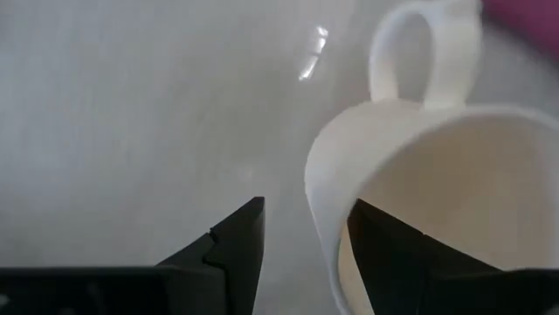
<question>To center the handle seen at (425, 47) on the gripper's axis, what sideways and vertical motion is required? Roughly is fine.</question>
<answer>Go 7 cm to the right and 6 cm up.</answer>
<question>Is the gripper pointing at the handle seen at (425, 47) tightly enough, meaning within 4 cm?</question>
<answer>No.</answer>
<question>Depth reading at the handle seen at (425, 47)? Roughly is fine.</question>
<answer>It's roughly 17 cm from the lens.</answer>
